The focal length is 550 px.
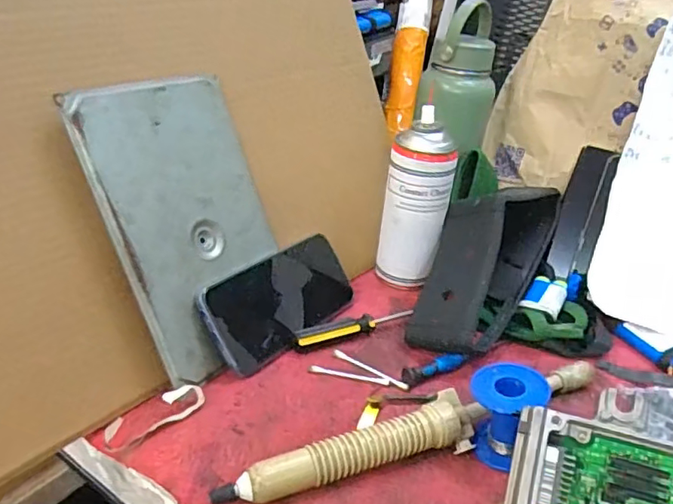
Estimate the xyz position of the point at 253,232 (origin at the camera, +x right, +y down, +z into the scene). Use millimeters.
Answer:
(-75, -18, 505)

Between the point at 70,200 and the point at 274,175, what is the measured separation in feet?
0.66

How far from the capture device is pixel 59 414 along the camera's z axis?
386 mm

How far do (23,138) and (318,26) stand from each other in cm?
34.1

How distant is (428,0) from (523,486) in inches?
28.37

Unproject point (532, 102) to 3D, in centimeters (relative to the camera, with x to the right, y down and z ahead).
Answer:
(22.6, -17.3, 64.2)

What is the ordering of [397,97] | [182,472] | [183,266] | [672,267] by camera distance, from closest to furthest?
[182,472] < [183,266] < [672,267] < [397,97]

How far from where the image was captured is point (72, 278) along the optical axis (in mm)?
411

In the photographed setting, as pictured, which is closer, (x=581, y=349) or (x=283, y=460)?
(x=283, y=460)

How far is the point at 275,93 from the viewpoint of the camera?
0.56 meters

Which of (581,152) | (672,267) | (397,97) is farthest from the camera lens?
(397,97)

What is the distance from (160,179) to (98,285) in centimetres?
9.3

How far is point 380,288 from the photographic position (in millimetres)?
593

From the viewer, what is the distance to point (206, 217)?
462 millimetres

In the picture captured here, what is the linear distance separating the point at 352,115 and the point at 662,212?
33.9 centimetres

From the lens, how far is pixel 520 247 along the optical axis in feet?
1.92

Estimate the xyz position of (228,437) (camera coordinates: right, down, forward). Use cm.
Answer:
(-7.6, 13.1, 39.1)

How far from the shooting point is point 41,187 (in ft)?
1.30

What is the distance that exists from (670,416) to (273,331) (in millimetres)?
337

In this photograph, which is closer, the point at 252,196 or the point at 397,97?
the point at 252,196

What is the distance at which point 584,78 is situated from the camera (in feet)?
2.00

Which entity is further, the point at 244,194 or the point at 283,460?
the point at 244,194

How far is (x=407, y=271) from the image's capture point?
58.4 cm
